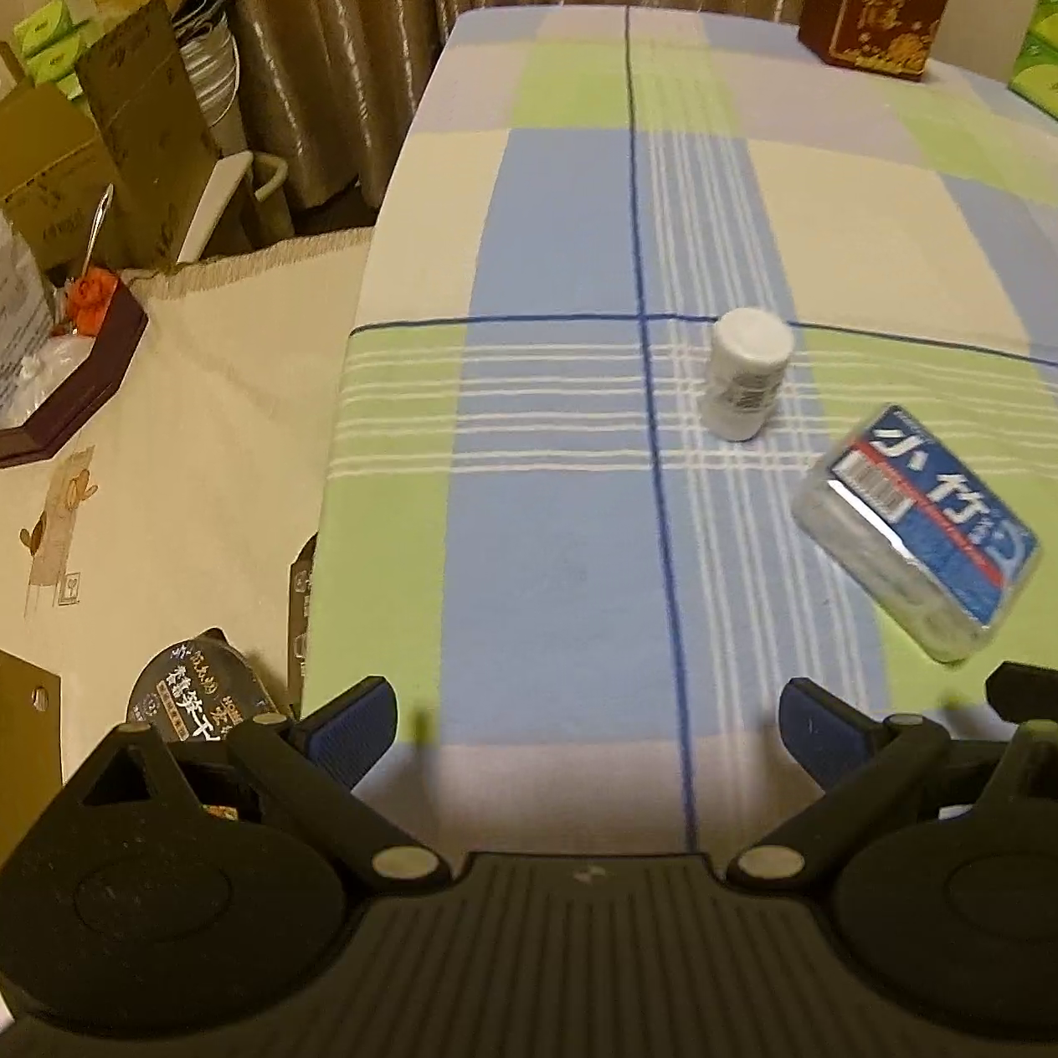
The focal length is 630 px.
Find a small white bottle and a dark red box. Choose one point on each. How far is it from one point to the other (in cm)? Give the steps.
Small white bottle: at (746, 379), depth: about 19.8 cm
Dark red box: at (59, 403), depth: about 52.4 cm
Offset in the image plane: about 68.3 cm
Depth offset = 52.4 - 19.8 = 32.6 cm
Distance = sqrt(offset in the image plane^2 + depth offset^2) = sqrt(68.3^2 + 32.6^2) = 75.7 cm
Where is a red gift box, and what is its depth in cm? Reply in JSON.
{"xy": [868, 32], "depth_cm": 35.8}
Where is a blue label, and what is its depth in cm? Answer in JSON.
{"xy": [925, 536], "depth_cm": 18.0}
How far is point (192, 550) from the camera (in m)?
0.49
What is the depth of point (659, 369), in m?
0.24
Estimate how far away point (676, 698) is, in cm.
18.7
